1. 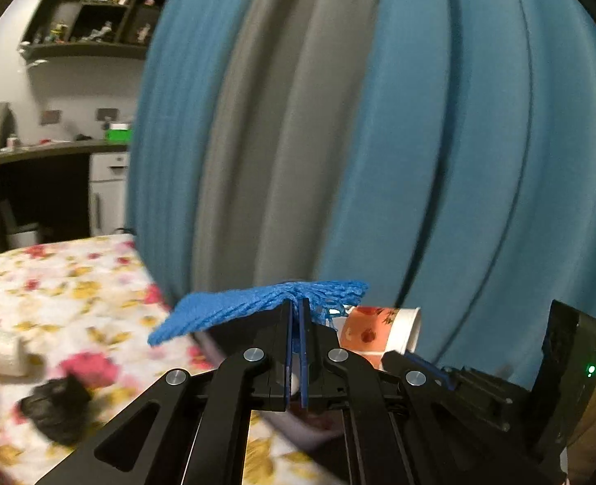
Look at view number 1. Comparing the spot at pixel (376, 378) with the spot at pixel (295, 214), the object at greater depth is the spot at pixel (295, 214).
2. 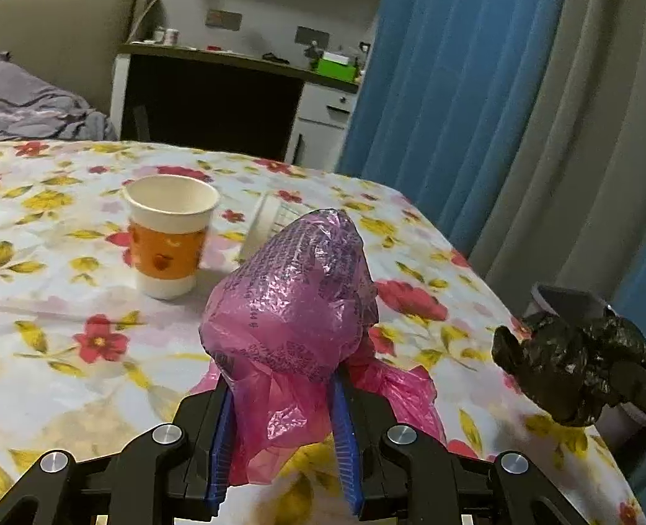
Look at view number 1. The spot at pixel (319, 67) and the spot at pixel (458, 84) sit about 218 mm from each other.
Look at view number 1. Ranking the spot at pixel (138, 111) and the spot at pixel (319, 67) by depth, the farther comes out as the spot at pixel (138, 111).
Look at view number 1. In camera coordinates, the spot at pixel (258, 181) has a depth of 445 mm.
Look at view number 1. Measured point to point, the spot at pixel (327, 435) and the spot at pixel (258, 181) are 406 mm apart.
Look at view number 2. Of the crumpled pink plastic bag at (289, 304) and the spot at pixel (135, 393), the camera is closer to the crumpled pink plastic bag at (289, 304).
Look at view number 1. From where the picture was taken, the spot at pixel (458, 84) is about 247 mm away.
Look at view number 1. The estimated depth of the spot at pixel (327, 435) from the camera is 183 mm.
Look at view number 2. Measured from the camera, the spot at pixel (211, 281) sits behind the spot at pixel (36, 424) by 164 mm.
